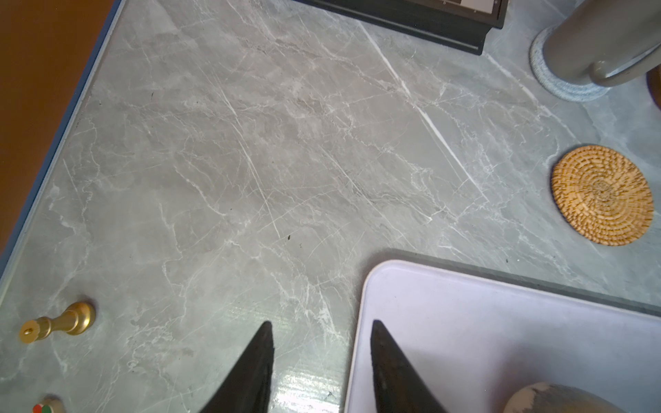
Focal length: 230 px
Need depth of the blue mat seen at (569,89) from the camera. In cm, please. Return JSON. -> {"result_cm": 28.1}
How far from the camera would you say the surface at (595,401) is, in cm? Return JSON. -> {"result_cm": 17.8}
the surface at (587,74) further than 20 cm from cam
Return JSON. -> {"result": true}
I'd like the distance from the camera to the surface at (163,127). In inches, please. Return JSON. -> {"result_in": 11.0}
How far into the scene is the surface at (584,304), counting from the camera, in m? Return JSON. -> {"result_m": 0.230}
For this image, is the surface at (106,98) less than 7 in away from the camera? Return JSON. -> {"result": false}
